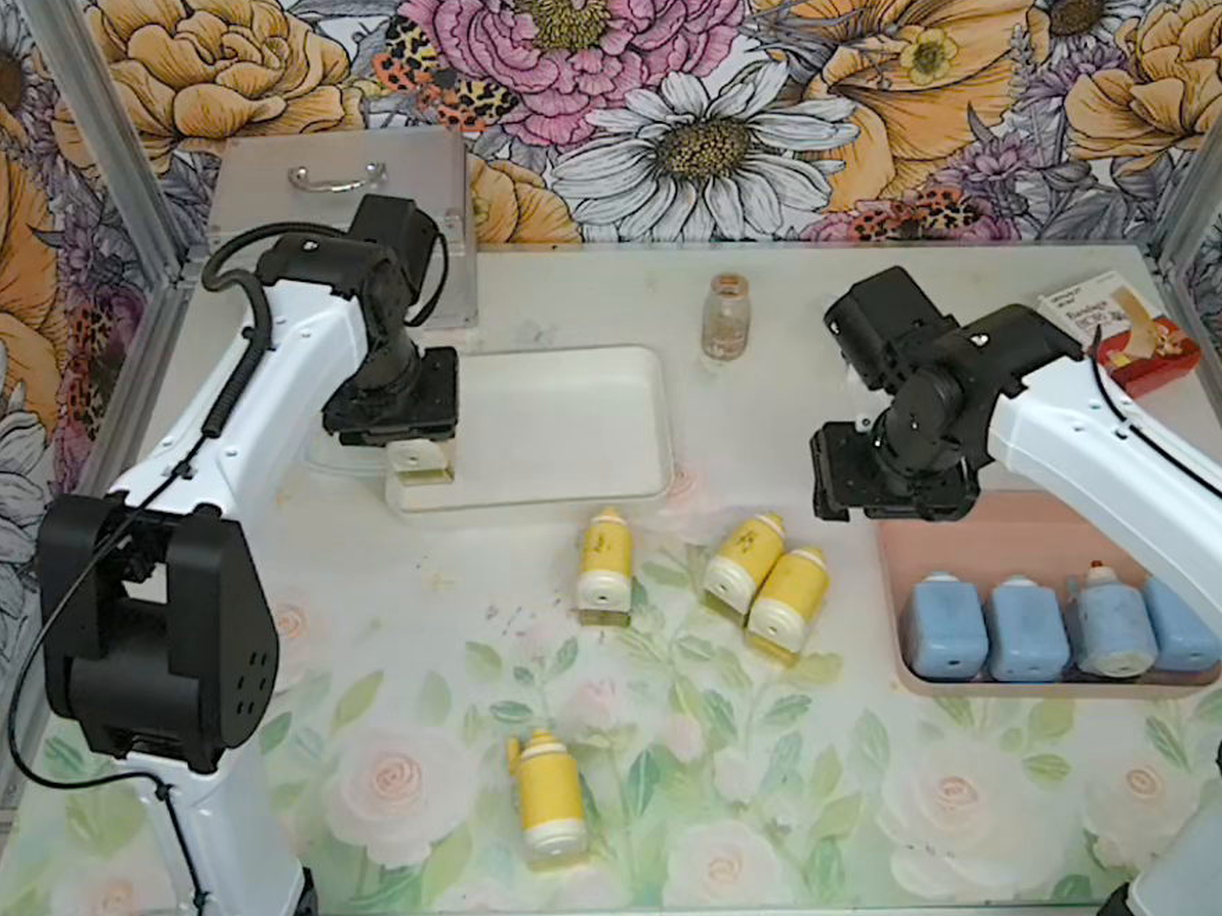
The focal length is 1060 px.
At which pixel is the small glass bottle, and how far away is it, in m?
(726, 324), 1.127 m
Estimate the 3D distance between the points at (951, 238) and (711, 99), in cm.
36.5
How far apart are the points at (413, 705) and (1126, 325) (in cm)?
80.6
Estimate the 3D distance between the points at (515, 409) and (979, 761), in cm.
55.3
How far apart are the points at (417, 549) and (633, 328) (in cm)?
33.3
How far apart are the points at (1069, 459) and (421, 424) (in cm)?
47.0
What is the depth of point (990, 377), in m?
0.585
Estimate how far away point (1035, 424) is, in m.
0.564
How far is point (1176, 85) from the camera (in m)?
1.107
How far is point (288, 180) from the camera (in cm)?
107.1
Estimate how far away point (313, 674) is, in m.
0.919
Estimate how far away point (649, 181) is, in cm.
120.8
